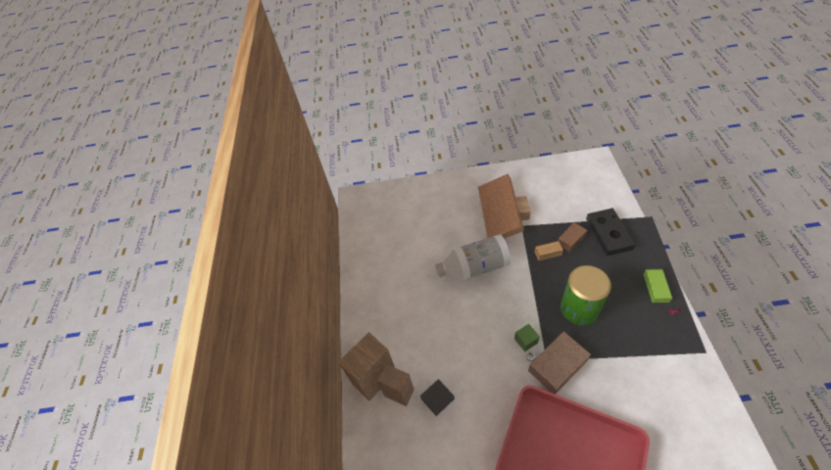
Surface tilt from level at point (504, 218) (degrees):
26 degrees
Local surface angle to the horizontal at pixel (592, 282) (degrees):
0 degrees
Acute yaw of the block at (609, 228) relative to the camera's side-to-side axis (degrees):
78 degrees
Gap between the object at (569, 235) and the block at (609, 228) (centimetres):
2.1 centimeters
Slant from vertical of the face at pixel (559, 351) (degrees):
90 degrees
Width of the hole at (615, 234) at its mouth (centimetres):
2.3 centimeters
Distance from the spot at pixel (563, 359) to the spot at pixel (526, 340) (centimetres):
7.4 centimeters
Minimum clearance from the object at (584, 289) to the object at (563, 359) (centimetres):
4.1 centimeters
